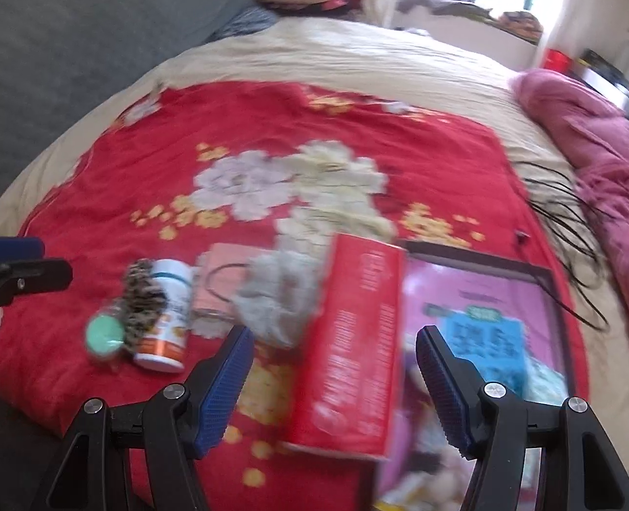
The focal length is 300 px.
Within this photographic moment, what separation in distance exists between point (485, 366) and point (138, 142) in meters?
0.67

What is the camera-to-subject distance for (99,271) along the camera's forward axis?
31.1 cm

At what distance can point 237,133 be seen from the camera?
1.658ft

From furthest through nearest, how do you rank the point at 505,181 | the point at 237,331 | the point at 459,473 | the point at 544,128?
the point at 544,128 > the point at 505,181 > the point at 459,473 > the point at 237,331

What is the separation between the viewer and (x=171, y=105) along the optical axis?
562 millimetres

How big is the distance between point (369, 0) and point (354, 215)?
2.28 m

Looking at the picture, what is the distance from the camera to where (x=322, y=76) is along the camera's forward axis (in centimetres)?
71.1

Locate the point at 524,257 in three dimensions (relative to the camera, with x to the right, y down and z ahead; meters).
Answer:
(0.304, 0.004, 0.361)

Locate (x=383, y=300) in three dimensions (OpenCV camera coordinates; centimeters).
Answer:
(5.3, 3.5, 22.7)

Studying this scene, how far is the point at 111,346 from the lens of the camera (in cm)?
22.8

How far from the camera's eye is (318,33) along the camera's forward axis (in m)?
1.08

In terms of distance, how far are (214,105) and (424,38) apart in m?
1.36

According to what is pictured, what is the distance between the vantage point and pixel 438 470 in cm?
17.4

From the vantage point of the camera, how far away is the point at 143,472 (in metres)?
0.18

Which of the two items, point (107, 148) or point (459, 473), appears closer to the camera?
point (459, 473)

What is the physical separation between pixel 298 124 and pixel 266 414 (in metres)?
0.48

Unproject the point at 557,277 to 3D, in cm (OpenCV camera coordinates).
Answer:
(35.2, 3.4, 33.4)

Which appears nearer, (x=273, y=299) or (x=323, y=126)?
(x=273, y=299)

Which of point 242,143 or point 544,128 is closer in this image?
point 242,143

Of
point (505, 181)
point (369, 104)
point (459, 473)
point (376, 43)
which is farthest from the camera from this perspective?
point (376, 43)

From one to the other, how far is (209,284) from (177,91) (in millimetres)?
544

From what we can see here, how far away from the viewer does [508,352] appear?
275 mm

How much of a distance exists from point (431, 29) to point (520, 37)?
0.89 meters
